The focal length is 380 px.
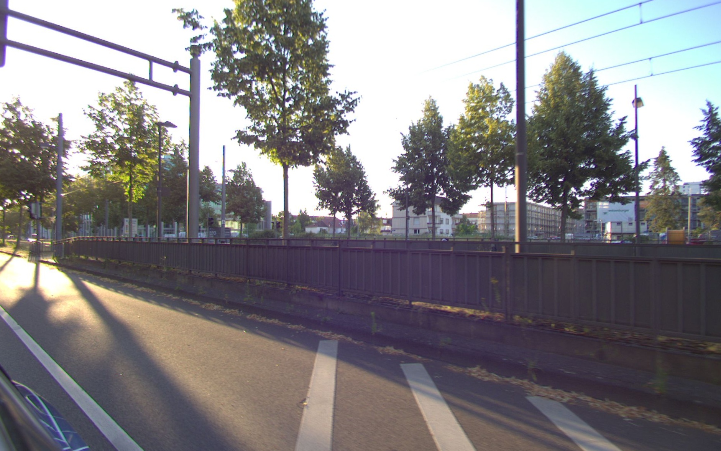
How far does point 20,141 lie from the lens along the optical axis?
28.2 metres

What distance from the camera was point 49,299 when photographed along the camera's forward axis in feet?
29.1

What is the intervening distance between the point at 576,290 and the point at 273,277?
542cm

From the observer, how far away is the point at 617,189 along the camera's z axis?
961 inches

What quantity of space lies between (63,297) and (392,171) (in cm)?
2367

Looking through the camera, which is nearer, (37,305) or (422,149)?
(37,305)

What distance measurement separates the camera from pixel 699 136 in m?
20.7

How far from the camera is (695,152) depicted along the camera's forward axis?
20685 millimetres

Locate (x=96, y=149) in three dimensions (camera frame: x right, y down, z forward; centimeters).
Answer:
(-954, -267, 1365)

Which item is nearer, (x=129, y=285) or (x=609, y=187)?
(x=129, y=285)

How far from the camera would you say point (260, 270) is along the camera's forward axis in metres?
8.02

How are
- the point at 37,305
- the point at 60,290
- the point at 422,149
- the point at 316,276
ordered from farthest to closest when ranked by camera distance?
the point at 422,149 > the point at 60,290 > the point at 37,305 > the point at 316,276

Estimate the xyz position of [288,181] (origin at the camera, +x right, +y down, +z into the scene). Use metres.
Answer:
(-1.59, -0.93, 8.39)

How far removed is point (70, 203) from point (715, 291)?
249ft

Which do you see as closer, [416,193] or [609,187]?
[609,187]

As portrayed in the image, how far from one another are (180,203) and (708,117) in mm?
40147

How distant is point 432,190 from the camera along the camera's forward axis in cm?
3157

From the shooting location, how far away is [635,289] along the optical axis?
387 cm

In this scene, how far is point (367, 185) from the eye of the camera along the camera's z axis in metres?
40.5

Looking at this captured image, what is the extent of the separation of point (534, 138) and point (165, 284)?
14.0m

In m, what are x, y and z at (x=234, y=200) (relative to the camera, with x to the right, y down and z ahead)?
(-16.82, -3.21, 50.80)

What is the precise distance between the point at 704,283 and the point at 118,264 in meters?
15.9

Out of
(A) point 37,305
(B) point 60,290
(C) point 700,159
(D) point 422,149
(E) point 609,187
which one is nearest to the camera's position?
(A) point 37,305
